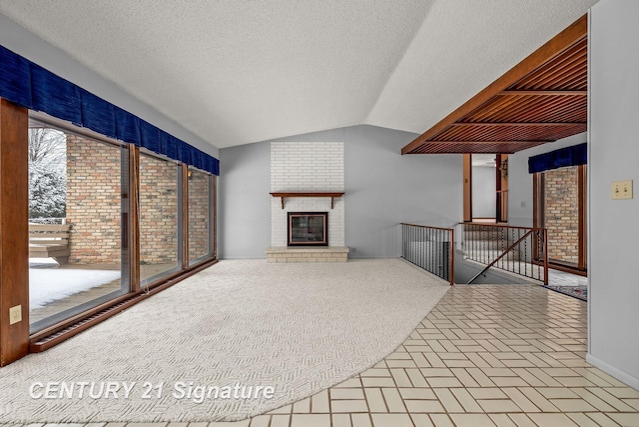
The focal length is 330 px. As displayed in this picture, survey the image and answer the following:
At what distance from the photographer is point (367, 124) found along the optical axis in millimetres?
7621

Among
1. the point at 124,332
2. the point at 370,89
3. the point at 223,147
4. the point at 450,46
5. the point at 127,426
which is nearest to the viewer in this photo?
the point at 127,426

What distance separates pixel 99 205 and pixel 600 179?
5.01 metres

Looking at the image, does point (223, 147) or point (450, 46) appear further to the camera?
point (223, 147)

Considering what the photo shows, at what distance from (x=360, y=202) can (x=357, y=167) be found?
821mm

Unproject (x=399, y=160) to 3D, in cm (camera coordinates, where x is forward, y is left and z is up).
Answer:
(771, -191, 125)

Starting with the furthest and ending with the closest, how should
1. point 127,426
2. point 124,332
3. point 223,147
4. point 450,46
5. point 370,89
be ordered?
point 223,147 > point 370,89 > point 450,46 > point 124,332 > point 127,426

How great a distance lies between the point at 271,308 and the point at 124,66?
2992 mm

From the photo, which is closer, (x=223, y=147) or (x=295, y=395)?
(x=295, y=395)

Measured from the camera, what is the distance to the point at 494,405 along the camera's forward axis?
1874 millimetres

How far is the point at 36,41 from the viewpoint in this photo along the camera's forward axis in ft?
8.68

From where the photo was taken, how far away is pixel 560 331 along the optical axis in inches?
119

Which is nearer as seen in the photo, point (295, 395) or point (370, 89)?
point (295, 395)

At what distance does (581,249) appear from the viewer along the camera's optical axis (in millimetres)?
5672

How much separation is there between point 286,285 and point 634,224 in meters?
3.92

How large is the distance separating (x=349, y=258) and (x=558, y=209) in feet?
14.2

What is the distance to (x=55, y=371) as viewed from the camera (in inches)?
89.1

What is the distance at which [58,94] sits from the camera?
9.00 feet

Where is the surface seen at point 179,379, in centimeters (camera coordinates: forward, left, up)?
(215, 93, -110)

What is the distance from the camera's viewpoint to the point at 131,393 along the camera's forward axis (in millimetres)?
1994

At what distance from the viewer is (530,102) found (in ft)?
13.5

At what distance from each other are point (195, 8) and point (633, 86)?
125 inches

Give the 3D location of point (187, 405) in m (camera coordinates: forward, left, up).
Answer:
(1.88, 0.77, -1.11)
